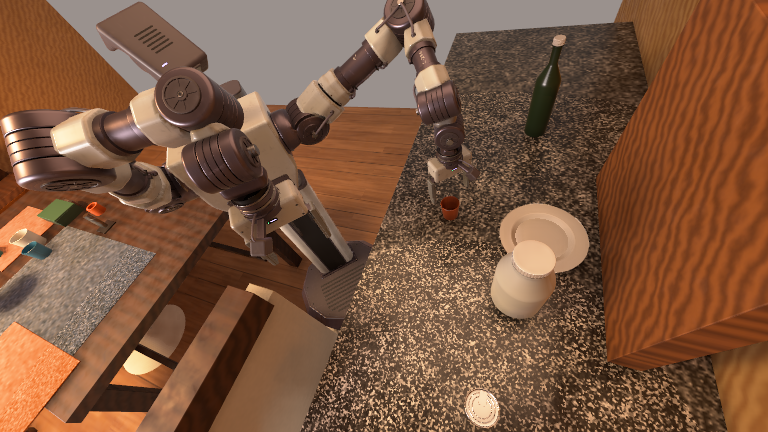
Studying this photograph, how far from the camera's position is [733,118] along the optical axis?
0.379 metres

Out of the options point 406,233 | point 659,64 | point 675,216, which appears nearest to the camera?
point 675,216

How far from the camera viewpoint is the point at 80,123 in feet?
1.170

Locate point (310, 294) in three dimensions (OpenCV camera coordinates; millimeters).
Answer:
(-405, 433, 1563)

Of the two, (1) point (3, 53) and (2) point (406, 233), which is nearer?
(2) point (406, 233)

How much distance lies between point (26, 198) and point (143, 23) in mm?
2193

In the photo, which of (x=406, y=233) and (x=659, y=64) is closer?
(x=406, y=233)

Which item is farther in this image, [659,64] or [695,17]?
[659,64]

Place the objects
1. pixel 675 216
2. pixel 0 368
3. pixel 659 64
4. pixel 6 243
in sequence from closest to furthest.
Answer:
1. pixel 675 216
2. pixel 659 64
3. pixel 0 368
4. pixel 6 243

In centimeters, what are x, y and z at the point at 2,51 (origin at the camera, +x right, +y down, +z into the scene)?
(-350.4, -151.1, 260.4)

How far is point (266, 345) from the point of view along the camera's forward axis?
712mm

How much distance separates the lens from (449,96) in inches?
22.54

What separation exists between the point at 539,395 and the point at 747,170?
51.8cm

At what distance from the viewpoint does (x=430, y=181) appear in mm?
783

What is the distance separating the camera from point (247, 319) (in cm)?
62.5

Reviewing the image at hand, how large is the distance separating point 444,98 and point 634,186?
0.459 metres

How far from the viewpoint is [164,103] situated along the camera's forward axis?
13.10 inches

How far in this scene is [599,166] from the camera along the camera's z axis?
35.00 inches

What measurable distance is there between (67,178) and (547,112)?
3.738 ft

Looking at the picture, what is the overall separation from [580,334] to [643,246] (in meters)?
0.241

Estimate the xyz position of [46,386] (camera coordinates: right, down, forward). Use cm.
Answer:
(-117.3, 59.3, 98.5)

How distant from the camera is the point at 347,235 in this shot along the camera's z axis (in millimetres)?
2047

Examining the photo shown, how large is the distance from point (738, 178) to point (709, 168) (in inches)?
2.38
